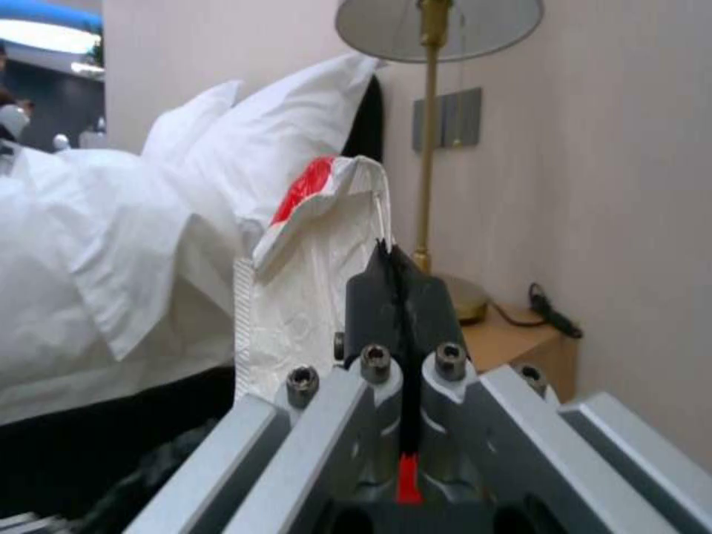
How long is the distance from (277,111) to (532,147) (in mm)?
551

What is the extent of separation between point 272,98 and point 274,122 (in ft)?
0.274

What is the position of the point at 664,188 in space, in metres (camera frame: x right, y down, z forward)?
(0.471, -0.091, 0.550)

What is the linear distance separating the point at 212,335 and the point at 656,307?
0.709 metres

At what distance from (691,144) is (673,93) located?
0.208 ft

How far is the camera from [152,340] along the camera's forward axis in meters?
0.535

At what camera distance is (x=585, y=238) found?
0.633m

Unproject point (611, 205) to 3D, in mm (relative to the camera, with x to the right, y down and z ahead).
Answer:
(426, -78, 603)

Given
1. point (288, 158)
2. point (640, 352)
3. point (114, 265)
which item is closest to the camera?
point (114, 265)

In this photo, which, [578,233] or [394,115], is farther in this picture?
[394,115]

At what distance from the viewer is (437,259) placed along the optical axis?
874 mm

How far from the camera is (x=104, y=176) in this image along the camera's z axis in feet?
1.699

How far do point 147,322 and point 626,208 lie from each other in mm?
737

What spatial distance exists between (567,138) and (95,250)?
0.766 m

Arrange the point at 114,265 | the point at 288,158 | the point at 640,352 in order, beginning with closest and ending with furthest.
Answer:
the point at 114,265
the point at 640,352
the point at 288,158

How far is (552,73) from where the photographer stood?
66.7 cm

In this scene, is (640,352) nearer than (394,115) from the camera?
Yes

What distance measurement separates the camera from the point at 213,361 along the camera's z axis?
0.601 meters

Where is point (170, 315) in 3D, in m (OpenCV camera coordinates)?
(-0.279, 0.054, 0.540)

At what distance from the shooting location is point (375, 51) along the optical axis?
0.685 metres

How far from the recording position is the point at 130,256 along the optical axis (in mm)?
470

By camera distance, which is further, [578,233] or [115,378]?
[578,233]

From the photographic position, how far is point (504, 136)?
0.742m
